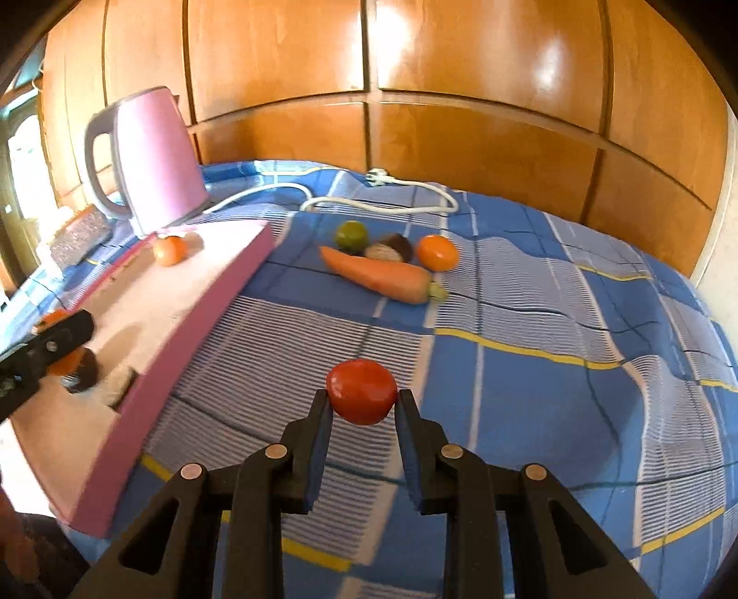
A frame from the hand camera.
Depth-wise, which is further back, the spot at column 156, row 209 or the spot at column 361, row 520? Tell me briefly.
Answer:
The spot at column 156, row 209 lies farther out.
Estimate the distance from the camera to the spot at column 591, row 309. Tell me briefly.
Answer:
It's about 8.3in away.
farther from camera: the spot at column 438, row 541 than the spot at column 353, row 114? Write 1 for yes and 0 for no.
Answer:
0
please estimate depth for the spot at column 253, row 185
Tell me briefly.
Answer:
Somewhere near 18.1in.
